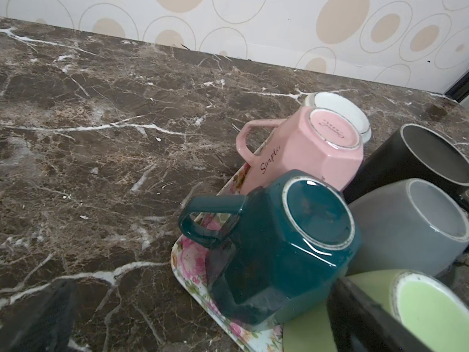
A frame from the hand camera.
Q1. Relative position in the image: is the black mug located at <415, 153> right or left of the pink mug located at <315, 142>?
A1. right

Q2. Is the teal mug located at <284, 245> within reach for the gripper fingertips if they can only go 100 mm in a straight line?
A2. Yep.

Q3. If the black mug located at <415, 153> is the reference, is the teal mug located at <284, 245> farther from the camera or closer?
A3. closer

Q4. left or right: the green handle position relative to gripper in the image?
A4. right

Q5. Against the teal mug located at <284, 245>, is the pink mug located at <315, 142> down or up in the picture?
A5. up

